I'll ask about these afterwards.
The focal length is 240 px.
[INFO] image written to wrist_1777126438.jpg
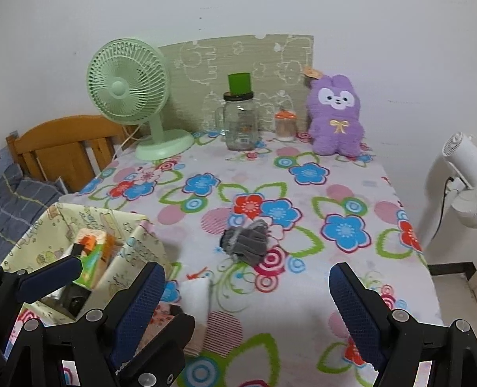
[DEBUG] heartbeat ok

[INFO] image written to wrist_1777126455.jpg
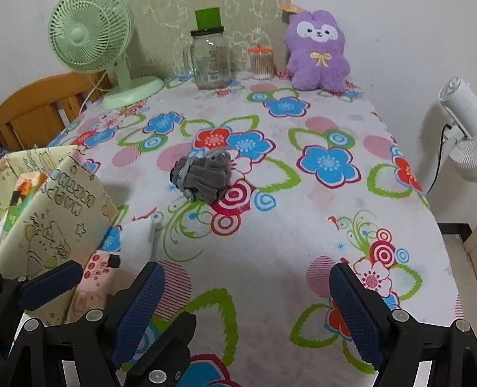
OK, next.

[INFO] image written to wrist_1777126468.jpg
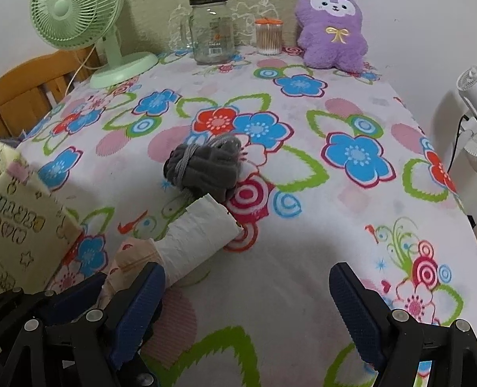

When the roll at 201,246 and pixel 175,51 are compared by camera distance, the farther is pixel 175,51.
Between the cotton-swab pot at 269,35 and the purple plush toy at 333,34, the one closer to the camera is the purple plush toy.
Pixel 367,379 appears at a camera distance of 10 cm.
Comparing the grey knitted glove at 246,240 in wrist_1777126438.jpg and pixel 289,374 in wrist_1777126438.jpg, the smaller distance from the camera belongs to pixel 289,374 in wrist_1777126438.jpg.
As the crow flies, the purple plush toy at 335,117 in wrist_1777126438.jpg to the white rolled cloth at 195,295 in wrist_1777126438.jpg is 48 cm.
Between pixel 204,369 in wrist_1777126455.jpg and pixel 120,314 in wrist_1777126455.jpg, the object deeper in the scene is pixel 204,369 in wrist_1777126455.jpg.
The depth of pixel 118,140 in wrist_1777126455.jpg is 39 cm.
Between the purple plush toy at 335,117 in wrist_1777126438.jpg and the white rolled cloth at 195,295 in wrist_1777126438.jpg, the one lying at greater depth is the purple plush toy.
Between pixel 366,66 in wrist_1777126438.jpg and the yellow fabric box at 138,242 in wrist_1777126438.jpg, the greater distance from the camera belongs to pixel 366,66 in wrist_1777126438.jpg.
